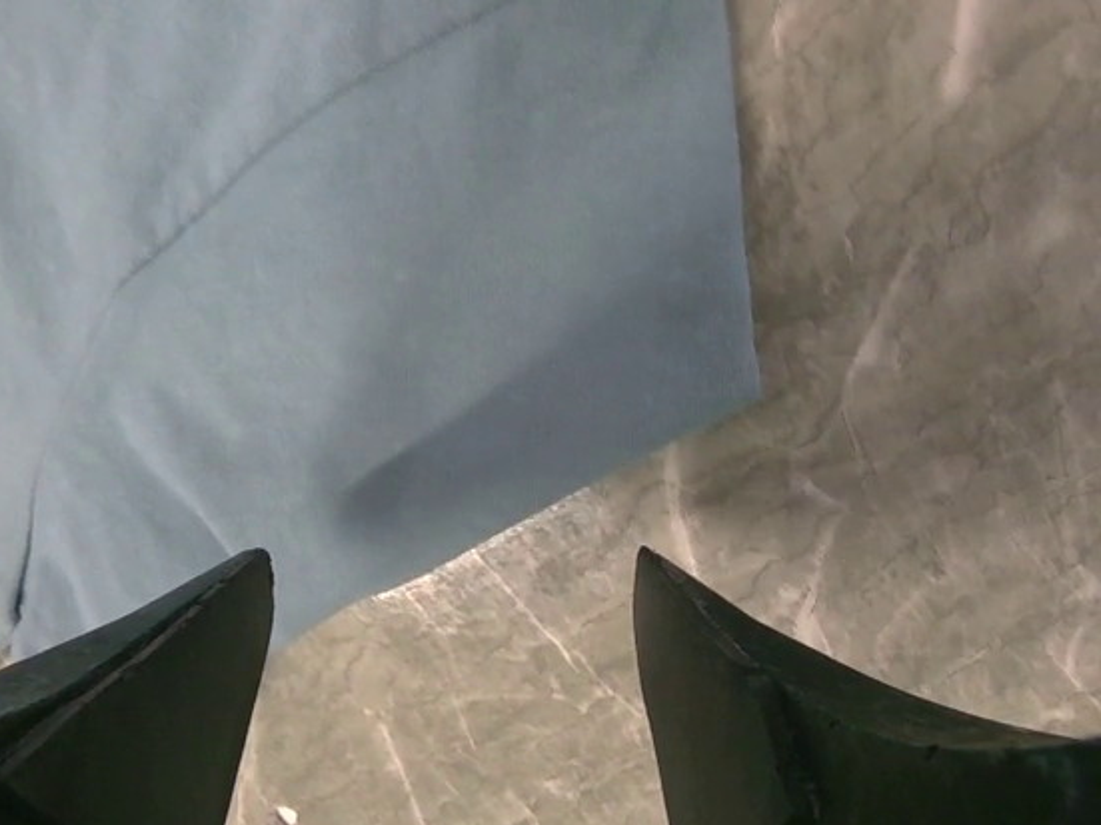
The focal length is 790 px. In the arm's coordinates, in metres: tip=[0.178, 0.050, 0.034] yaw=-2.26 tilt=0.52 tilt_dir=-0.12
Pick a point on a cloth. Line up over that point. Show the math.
Cloth: pixel (326, 284)
Spot straight below the gripper: (493, 505)
Error right in the image ≈ -0.036 m
Error up in the image ≈ 0.047 m
Image right, in the arm's axes = (cos(yaw), sin(yaw)) = (cos(-2.26), sin(-2.26)) = (-0.636, -0.772)
Image up, in the arm's axes = (-sin(yaw), cos(yaw)) = (0.772, -0.636)
Move = error right * image right + error up * image up = -0.036 * (-0.636, -0.772) + 0.047 * (0.772, -0.636) = (0.059, -0.002) m
New position = tip + move = (0.178, 0.050) + (0.059, -0.002) = (0.237, 0.048) m
Distance to move = sqrt(0.059^2 + (-0.002)^2) = 0.059 m
Lined up before the move (within 0.02 m)? 0.059 >= 0.02, so no
